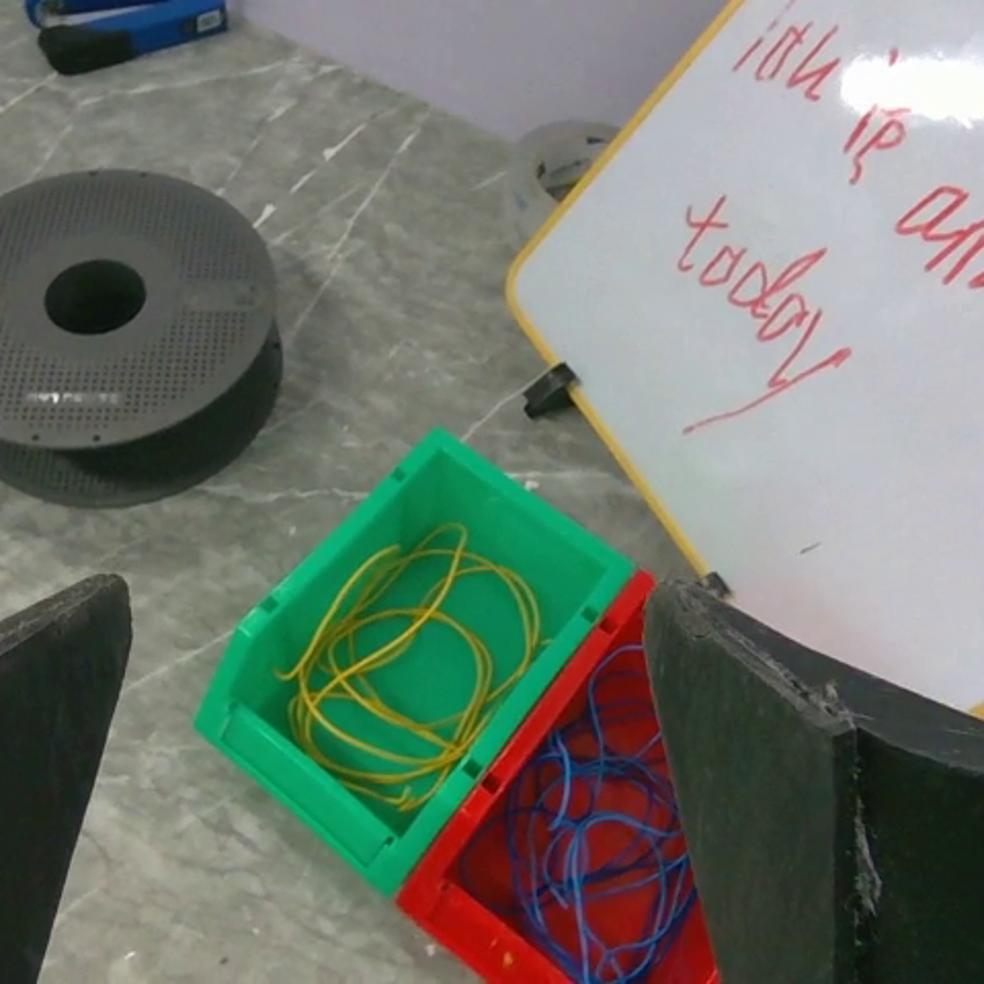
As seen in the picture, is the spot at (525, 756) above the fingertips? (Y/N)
N.
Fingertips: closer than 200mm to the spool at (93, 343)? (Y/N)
N.
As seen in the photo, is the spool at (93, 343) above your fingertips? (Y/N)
Y.
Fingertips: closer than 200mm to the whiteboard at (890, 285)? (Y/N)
N.
